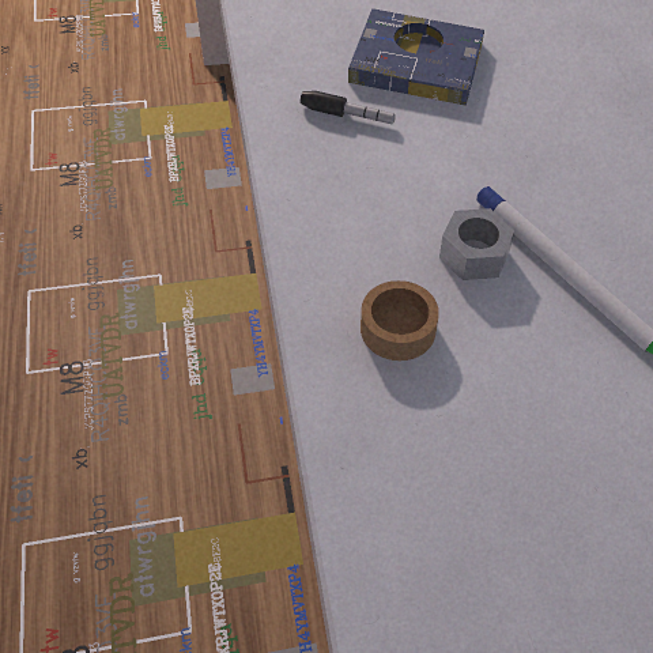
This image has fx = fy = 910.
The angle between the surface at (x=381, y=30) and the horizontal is 0°.
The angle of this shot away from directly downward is 36°.
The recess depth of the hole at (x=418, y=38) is 7 mm.
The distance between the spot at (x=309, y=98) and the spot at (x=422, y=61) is 74 mm.
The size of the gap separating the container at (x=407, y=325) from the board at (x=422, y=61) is 151 mm.
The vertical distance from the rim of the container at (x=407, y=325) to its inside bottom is 11 mm.
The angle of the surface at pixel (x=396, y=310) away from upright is 90°.
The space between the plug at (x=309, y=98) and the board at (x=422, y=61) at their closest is 23 mm.
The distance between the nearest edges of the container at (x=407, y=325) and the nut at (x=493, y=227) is 27 mm.
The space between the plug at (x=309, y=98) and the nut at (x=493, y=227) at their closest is 83 mm.
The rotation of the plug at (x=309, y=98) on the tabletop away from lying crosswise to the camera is 18°.
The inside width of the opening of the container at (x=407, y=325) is 27 mm.
